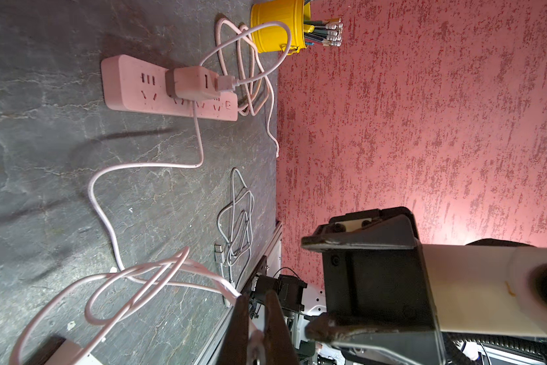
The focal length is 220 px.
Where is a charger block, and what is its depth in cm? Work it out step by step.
Pixel: (192, 82)
Edges: (166, 86), (217, 81)
Size in pixels = √((217 − 166)² + (86 − 81)²) = 51 px
True size ≈ 5.5 cm
Distance = focal length × true size / size in pixels = 220 × 5.5 / 51 = 23.7 cm
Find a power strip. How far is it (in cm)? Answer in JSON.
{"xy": [133, 82], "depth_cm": 20.2}
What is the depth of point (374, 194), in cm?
74.8
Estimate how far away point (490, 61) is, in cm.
57.5
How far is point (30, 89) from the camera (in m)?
0.157
